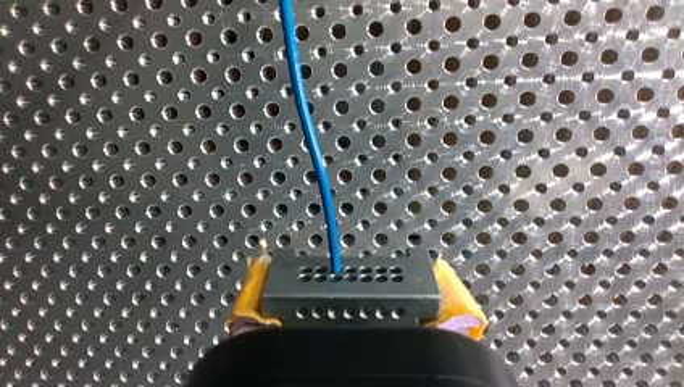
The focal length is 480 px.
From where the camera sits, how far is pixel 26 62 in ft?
0.926

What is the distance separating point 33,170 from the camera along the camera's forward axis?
30.2 cm

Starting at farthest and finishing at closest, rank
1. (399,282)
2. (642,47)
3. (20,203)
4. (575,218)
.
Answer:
(20,203) → (575,218) → (642,47) → (399,282)

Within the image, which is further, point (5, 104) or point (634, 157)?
point (5, 104)

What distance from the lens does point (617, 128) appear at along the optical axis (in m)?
0.262

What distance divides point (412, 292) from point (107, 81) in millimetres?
246

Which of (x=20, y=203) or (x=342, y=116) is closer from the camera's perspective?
(x=342, y=116)

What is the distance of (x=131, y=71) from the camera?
0.913 feet

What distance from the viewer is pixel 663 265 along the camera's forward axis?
0.931ft

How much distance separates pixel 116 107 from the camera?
0.935ft

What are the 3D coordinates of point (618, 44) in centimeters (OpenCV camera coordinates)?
(14.1, -8.4, 25.0)

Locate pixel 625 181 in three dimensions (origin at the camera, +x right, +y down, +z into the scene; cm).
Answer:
(15.6, -1.4, 27.0)

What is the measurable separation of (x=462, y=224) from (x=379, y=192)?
52 millimetres

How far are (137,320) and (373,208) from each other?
0.577 feet

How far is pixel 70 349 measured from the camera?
1.127ft

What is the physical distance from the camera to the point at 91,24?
273mm

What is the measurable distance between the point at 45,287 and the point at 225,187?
0.481 ft
